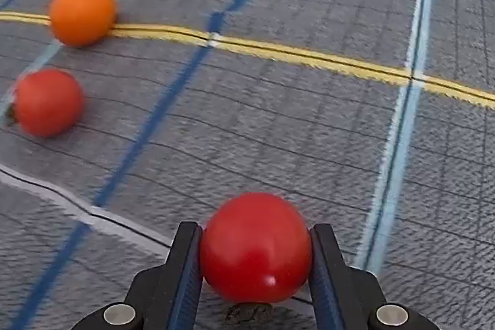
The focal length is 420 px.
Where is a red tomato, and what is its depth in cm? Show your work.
Position in the image: (255, 257)
Endpoints: (199, 251), (312, 246)
Span in the image = √((312 - 199)² + (251 - 246)²) = 113 px
True span ≈ 3.0 cm
Depth = focal length × true span / span in the image = 420 × 3.0 / 113 = 11.2 cm
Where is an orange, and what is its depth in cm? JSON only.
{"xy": [82, 14], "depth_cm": 21.5}
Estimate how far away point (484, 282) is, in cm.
11.7
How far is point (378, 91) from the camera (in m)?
0.18
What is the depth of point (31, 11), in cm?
27.8
